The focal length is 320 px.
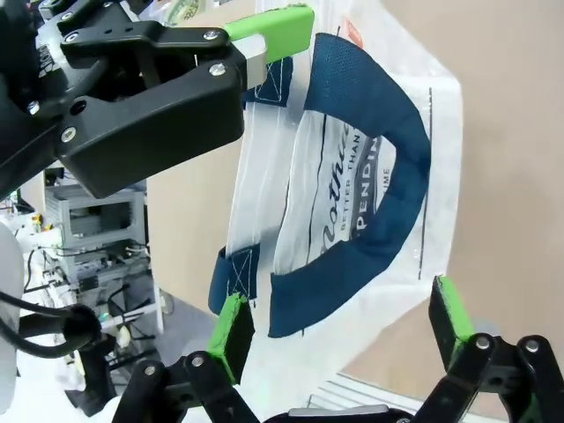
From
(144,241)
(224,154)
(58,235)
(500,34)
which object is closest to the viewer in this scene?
(500,34)

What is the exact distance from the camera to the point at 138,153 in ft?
0.287

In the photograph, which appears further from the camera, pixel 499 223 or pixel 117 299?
pixel 117 299

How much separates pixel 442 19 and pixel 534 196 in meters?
0.238

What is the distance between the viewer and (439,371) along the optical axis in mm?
367

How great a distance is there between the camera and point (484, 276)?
32.9 cm

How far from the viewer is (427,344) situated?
1.223ft

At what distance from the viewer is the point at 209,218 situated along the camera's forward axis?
0.522 metres

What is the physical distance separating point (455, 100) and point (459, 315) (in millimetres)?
311

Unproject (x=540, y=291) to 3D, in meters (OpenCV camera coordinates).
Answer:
(0.316, 0.090, 0.292)

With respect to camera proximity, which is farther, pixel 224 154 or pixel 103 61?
pixel 224 154

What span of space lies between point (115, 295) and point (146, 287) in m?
0.256

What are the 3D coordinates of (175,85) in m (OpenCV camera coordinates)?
(-0.031, -0.038, 0.083)

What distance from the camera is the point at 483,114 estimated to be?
30.3 cm

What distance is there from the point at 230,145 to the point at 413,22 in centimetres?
32.1

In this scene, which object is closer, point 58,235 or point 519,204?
point 519,204

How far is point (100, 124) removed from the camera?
0.253ft

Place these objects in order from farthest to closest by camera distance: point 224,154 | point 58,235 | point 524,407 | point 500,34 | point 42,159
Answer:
1. point 58,235
2. point 224,154
3. point 500,34
4. point 42,159
5. point 524,407

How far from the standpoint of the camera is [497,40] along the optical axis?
0.898 feet

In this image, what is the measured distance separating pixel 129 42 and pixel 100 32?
0.016m

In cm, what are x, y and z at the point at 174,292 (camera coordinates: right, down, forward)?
(-21.7, 14.8, 59.9)

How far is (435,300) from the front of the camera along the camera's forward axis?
0.118 m

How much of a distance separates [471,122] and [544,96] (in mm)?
105
